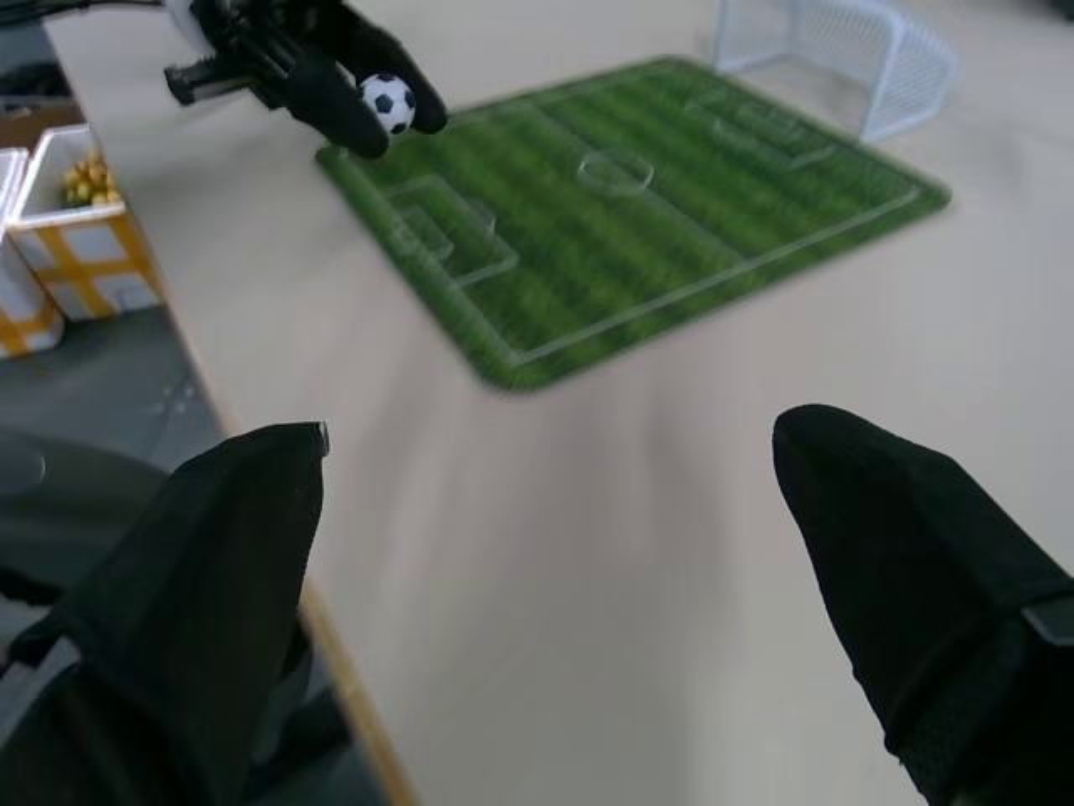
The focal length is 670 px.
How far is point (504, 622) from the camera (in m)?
0.161
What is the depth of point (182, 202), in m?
0.299
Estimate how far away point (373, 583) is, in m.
0.169
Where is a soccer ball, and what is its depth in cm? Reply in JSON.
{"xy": [386, 93], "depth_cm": 24.8}
